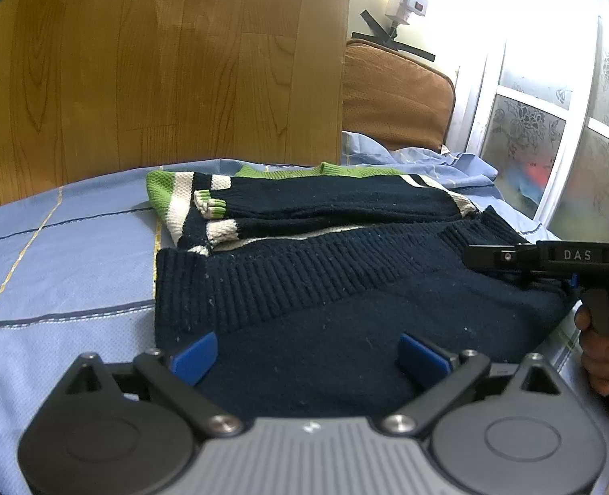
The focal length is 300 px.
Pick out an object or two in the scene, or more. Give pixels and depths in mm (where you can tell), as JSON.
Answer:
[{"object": "wooden headboard", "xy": [163, 90], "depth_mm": 345}, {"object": "brown cushion", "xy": [396, 100], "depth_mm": 506}, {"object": "blue bedsheet", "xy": [63, 270], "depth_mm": 186}, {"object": "window", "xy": [544, 129]}, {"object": "small navy knit sweater", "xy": [323, 277], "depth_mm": 189}]

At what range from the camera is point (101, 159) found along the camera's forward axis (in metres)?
0.345

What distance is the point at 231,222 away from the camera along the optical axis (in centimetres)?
22.9

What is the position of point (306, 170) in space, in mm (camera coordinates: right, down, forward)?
(3, -112, 431)

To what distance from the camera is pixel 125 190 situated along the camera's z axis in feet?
1.089

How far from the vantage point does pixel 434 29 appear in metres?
0.466

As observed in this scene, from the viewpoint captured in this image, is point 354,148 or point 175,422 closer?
point 175,422

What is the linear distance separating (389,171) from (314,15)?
281 mm

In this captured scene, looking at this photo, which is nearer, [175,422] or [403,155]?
[175,422]

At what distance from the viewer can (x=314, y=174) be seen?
41.8 centimetres

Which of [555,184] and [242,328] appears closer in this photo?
[242,328]

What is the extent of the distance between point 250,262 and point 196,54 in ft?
1.121

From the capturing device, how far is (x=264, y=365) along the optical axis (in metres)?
0.128

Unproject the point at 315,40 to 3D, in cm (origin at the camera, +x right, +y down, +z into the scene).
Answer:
(1.6, -32.8, 39.0)

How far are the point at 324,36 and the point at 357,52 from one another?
2.67 inches

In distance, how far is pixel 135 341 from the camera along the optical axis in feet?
0.482

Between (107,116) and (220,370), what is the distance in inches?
15.42

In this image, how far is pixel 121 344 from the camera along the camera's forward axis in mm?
143
